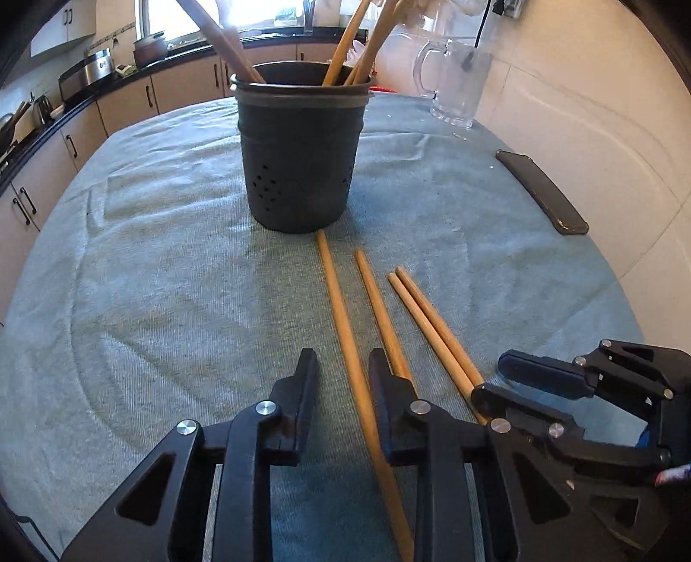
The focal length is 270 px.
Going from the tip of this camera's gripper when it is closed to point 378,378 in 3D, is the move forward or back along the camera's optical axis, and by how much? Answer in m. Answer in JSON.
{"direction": "back", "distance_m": 0.033}

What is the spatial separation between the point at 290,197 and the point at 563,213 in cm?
32.1

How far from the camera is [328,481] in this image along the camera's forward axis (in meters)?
0.10

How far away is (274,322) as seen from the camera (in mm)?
139

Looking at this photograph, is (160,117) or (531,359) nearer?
(531,359)

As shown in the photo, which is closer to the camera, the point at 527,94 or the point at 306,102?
the point at 306,102

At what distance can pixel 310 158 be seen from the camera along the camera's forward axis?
0.13m

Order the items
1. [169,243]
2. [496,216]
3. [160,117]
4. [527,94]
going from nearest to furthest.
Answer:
[169,243] < [496,216] < [160,117] < [527,94]

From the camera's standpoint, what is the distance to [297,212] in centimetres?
16.0

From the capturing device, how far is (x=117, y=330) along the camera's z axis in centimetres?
12.0

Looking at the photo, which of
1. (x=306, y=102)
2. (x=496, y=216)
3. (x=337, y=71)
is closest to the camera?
(x=306, y=102)

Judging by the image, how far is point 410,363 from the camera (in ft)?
0.44

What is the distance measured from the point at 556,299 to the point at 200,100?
4.945ft

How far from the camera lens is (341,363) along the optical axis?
0.13 meters

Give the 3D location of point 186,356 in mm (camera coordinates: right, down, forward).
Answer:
(-84, 36, 121)

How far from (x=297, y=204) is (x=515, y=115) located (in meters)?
0.56

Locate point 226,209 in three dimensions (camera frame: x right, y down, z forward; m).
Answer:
(-0.090, -0.061, 0.184)

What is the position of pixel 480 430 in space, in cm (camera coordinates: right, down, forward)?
(4.3, 4.5, 6.7)

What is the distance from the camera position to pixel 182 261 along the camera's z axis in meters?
0.15

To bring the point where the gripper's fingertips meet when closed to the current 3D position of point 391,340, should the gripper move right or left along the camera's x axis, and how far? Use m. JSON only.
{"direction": "right", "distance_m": 0.025}

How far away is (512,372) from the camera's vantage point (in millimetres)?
122

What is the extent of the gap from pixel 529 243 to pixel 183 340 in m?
0.28

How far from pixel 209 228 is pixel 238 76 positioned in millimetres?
108

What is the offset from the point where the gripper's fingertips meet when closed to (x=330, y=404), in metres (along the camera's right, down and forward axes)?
(-0.006, 0.021, -0.012)

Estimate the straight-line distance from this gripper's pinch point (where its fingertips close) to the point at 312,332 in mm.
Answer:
21

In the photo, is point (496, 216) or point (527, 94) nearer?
point (496, 216)

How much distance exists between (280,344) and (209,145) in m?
0.25
